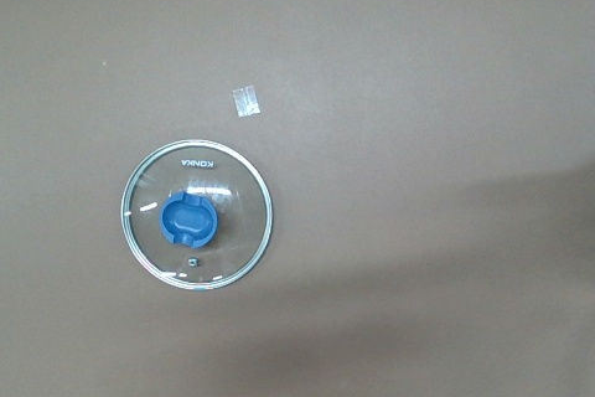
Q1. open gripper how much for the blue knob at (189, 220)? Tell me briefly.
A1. The width of the blue knob at (189, 220) is 6.0 cm.

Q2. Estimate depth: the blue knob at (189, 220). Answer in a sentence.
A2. Along the camera's viewing axis, the blue knob at (189, 220) is 50.8 cm out.

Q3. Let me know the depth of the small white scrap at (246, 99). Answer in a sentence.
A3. From the lens, the small white scrap at (246, 99) is about 53.6 cm away.

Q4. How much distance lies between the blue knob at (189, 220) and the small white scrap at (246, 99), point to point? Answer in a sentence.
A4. The 3D distance between the blue knob at (189, 220) and the small white scrap at (246, 99) comes to 15.0 cm.

